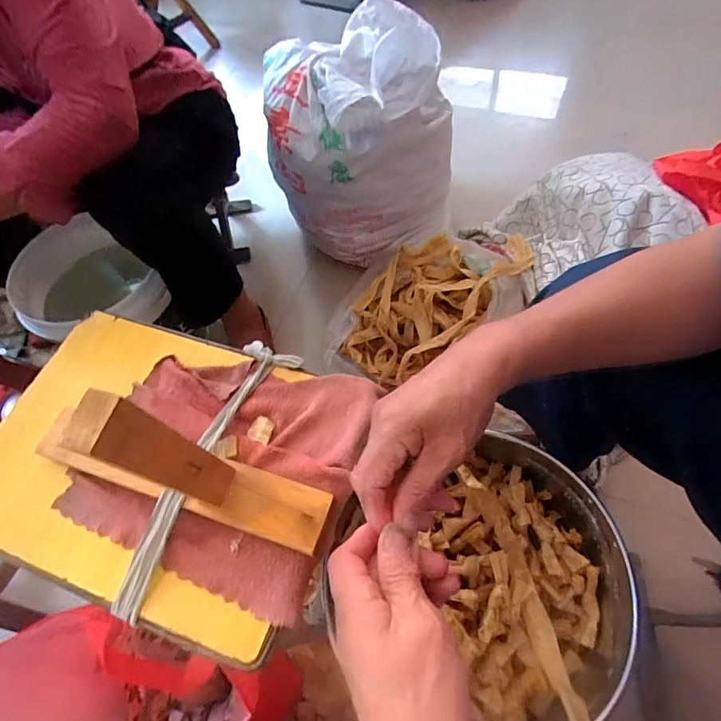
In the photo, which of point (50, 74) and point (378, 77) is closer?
point (50, 74)

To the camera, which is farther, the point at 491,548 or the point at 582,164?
the point at 582,164

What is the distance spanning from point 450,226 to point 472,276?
301 millimetres

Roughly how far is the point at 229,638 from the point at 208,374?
218 mm

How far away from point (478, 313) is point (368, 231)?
30.9 cm

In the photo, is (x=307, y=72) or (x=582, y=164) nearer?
(x=307, y=72)

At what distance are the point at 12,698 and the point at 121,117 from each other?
0.70m

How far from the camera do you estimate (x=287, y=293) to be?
112.8cm

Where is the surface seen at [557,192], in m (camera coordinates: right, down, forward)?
(0.398, -0.338, 0.892)

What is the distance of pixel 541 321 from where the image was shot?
0.997ft

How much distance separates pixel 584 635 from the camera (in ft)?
1.43

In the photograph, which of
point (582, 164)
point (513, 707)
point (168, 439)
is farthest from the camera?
point (582, 164)

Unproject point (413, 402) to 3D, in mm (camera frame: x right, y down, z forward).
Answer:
(34, 27, 282)

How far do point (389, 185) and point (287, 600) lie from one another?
723 millimetres

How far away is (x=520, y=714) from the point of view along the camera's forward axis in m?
0.41

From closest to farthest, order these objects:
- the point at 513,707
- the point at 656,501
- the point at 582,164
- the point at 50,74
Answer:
the point at 513,707 → the point at 50,74 → the point at 656,501 → the point at 582,164

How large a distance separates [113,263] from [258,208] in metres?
0.40

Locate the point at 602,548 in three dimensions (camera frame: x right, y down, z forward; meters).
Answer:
(0.249, 0.194, 0.443)

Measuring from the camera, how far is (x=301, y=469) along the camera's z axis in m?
0.36

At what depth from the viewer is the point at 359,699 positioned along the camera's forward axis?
21.3cm

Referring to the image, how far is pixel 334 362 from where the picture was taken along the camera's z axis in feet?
2.68

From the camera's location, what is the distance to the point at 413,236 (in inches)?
38.44

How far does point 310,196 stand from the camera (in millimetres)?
865
